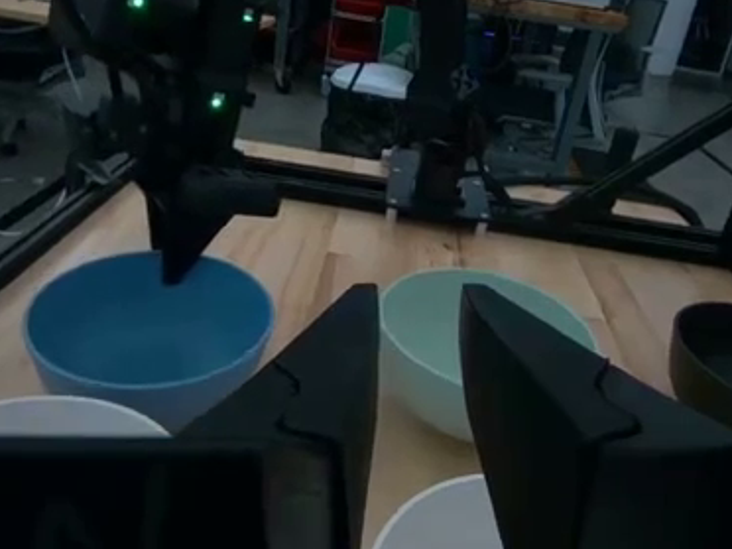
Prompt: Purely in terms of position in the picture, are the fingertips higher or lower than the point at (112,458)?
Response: higher

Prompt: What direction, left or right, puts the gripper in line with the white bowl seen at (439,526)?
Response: right

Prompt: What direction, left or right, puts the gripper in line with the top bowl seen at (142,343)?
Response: left

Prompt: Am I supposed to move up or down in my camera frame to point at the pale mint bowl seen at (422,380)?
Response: down

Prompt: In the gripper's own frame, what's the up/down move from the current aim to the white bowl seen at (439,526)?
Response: down by 18.8 cm

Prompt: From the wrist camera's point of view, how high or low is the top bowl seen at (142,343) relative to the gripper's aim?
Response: down by 19.3 cm

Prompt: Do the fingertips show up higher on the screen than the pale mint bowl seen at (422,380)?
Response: yes

